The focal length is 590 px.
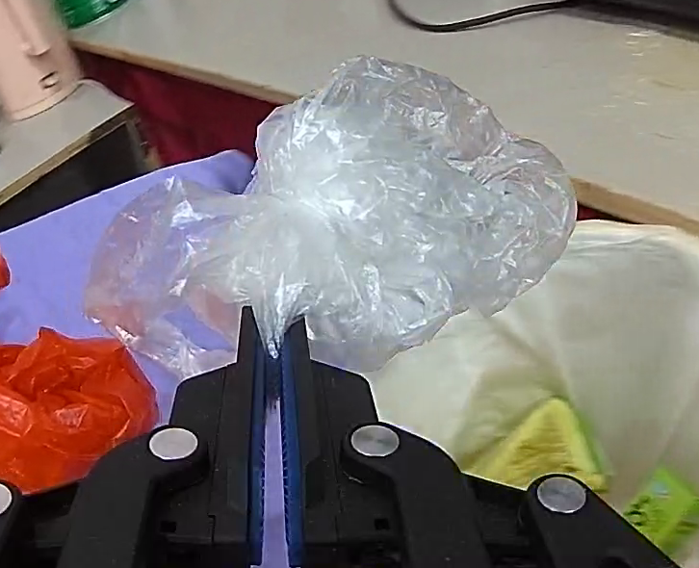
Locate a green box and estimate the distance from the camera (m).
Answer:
[669, 509], 0.303 m

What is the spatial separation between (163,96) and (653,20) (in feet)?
2.368

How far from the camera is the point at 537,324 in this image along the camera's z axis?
36.8 centimetres

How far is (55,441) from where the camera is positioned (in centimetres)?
12.9

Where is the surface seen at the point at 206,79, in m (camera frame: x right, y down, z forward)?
(-0.149, -0.213, 0.588)

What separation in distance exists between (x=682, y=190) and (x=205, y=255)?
0.288 metres

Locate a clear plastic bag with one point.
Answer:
[366,206]

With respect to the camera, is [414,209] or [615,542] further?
[414,209]

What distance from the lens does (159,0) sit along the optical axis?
0.832m

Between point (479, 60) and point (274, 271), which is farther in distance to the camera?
point (479, 60)

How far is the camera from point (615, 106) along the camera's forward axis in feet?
1.223

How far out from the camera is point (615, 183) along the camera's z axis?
0.325 meters

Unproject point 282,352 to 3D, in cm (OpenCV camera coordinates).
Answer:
(-1.2, 1.3, 11.3)

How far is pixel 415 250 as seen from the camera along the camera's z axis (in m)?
0.134

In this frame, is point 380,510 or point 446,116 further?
point 446,116

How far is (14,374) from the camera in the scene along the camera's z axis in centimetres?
13.5

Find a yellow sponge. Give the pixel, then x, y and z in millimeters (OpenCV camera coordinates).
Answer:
(544, 447), at (138, 118, 397)

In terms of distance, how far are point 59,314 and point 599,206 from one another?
377mm

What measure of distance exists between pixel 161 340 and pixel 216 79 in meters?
0.494

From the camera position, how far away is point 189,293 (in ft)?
0.441
